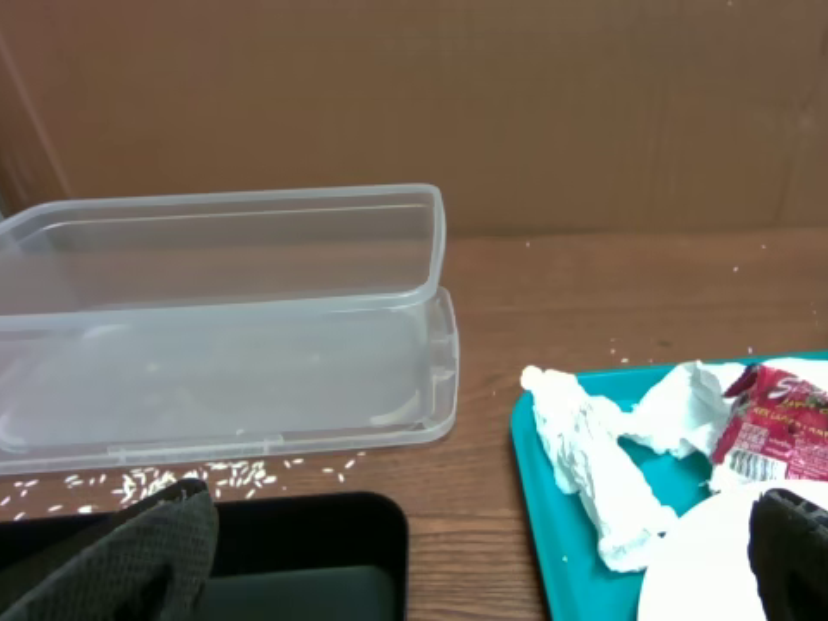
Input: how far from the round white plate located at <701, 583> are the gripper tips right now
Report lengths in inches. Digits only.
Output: 7.8
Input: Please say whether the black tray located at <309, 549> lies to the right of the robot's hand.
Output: No.
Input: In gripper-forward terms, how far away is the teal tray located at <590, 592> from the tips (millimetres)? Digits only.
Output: 102
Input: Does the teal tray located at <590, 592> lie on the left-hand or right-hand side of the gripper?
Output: right
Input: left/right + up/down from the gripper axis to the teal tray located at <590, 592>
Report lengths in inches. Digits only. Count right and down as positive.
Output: (1.9, 6.1)
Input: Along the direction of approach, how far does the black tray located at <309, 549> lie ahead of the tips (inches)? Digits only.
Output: 4.6
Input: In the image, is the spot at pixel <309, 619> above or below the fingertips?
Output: Below.
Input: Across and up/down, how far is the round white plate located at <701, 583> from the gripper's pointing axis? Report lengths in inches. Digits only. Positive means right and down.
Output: (3.8, 5.7)
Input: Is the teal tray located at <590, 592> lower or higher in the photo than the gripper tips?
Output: Lower.
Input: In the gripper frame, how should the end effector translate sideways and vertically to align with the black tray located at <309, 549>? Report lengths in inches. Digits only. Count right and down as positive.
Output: (-3.3, 5.7)
